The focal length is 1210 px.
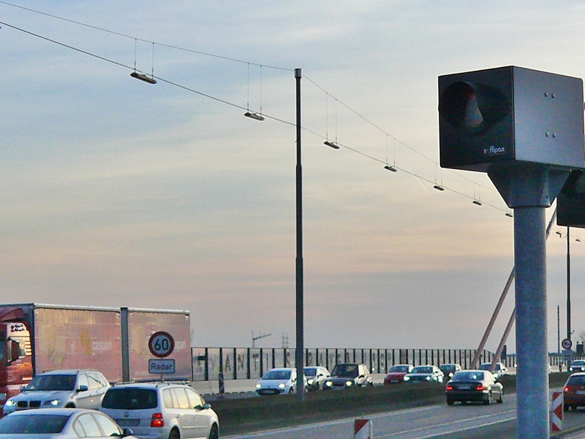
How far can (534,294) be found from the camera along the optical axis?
11807mm

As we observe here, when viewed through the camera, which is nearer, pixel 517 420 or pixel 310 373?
pixel 517 420

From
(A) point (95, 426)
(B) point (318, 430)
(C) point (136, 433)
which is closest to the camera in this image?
(A) point (95, 426)

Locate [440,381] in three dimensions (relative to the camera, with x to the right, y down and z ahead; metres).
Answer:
(8.56, 9.37, 70.00)

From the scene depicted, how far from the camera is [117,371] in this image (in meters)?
48.5

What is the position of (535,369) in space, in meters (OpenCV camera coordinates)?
(2.36, 1.46, 11.72)

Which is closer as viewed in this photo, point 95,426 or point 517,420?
point 517,420

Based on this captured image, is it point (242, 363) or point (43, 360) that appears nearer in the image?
point (43, 360)

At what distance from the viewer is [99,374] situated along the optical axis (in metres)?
35.9

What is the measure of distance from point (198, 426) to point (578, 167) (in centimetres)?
1909

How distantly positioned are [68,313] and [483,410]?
16224 millimetres

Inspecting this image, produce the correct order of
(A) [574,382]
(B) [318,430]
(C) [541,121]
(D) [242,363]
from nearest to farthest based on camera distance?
(C) [541,121] → (B) [318,430] → (A) [574,382] → (D) [242,363]

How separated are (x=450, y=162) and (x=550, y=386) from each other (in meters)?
59.2

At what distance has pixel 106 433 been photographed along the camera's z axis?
20.9 metres

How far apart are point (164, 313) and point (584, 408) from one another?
713 inches

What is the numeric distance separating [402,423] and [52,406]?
12.3 m

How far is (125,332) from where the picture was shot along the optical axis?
4904 cm

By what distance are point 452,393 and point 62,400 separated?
72.8ft

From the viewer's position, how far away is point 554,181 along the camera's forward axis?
11946 mm

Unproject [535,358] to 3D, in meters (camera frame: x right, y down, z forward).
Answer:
(2.37, 1.35, 11.74)

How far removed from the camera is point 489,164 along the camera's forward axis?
11.1 m

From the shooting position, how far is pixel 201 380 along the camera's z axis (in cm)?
6424

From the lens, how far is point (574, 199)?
634 inches
